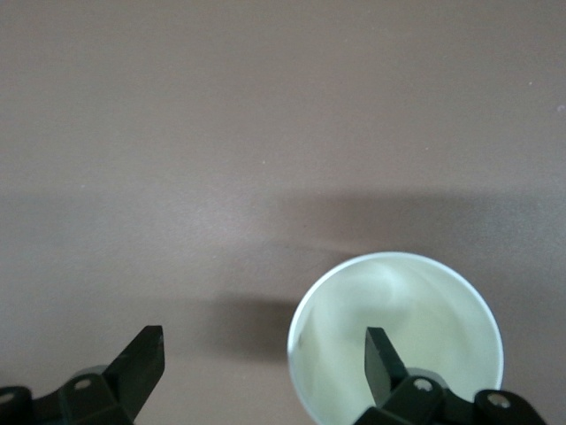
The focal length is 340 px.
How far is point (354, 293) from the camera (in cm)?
20.9
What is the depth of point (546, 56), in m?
0.201
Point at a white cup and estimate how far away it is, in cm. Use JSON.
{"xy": [437, 320], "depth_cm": 19.7}
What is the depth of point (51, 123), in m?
0.231
